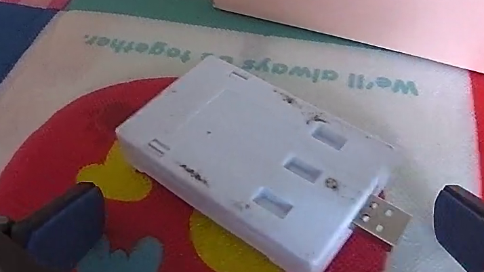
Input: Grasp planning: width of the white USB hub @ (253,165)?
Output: 0.042 m
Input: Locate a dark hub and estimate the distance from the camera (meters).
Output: I don't see a dark hub.
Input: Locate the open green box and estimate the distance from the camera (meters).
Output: I don't see the open green box anywhere in the frame.
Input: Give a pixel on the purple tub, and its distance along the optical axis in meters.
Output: This photo doesn't show any purple tub.
